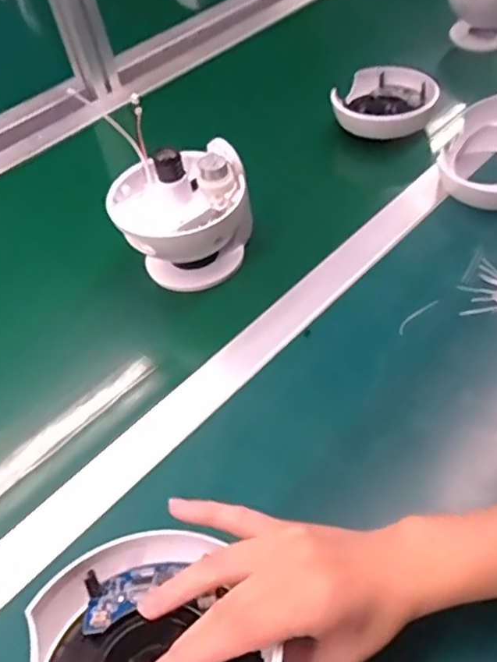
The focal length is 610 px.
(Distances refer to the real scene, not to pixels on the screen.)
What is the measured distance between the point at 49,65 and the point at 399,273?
3.253 feet

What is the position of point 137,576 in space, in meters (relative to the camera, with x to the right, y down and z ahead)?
(-0.056, 0.126, 0.307)

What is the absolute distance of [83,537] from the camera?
41.7 cm

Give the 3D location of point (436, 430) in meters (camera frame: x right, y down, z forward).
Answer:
(0.138, 0.073, 0.429)

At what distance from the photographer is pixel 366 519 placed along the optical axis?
1.344 ft

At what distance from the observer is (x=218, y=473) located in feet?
1.423

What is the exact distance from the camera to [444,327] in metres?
0.495

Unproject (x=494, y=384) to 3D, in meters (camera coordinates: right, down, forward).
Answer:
(0.191, 0.042, 0.454)

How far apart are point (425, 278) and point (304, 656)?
13.75 inches

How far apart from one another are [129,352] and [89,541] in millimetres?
788

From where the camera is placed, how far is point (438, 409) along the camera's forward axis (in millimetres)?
439

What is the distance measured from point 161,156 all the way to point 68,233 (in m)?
0.553

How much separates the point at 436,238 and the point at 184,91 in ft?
1.282

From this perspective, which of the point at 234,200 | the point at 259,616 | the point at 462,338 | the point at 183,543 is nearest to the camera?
the point at 259,616

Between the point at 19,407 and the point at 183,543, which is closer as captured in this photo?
the point at 183,543

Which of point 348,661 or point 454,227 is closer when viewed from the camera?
point 348,661

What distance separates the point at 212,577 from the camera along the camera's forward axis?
0.276 metres

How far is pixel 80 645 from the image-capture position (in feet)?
0.939

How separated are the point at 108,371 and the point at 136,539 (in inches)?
36.63

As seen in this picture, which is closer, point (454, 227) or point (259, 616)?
point (259, 616)

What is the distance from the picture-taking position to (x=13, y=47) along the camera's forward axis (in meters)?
1.240

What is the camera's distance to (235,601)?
0.258 m

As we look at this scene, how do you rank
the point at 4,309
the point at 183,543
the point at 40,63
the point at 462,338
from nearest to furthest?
1. the point at 183,543
2. the point at 462,338
3. the point at 4,309
4. the point at 40,63
